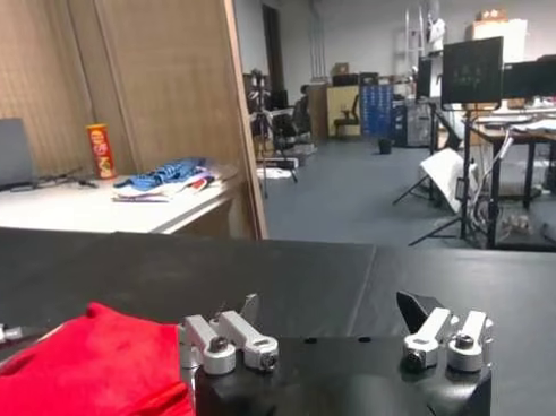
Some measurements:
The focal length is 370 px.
> please estimate depth for point (365, 102)
a) 3.60 metres
b) 1.94 metres
c) 6.66 metres
d) 1.05 metres
c
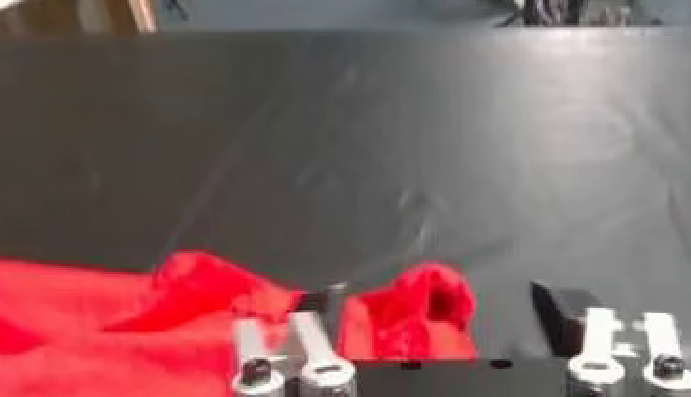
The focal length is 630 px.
> please estimate depth for point (462, 291)
a) 0.14 metres
b) 0.24 metres
b
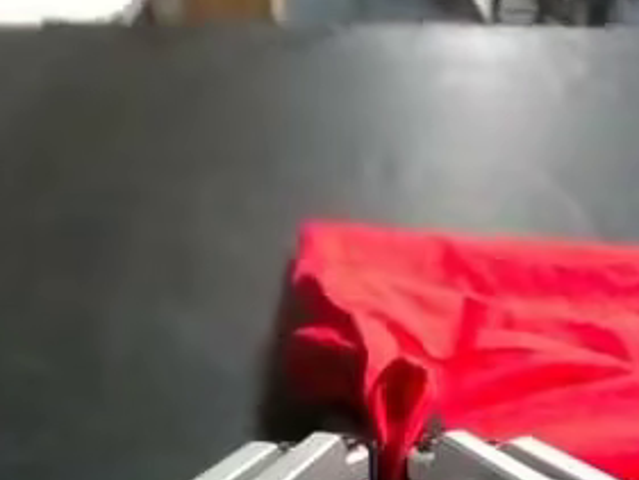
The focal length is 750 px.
> please estimate depth for point (230, 112)
a) 0.42 metres
b) 0.25 metres
a
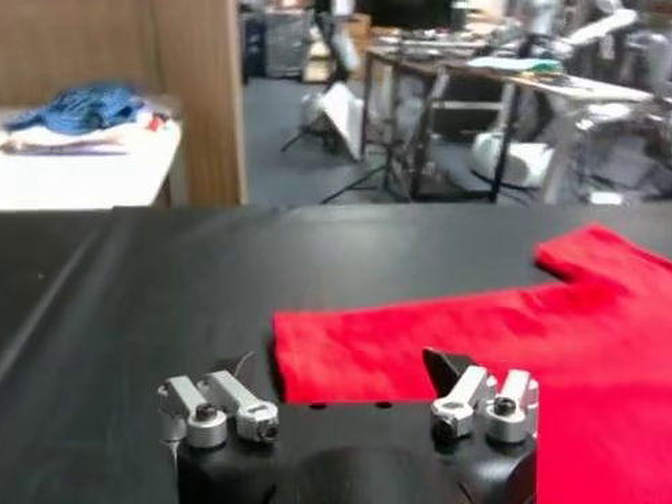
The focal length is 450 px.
> please estimate depth for point (616, 143)
a) 3.49 metres
b) 6.93 metres
a
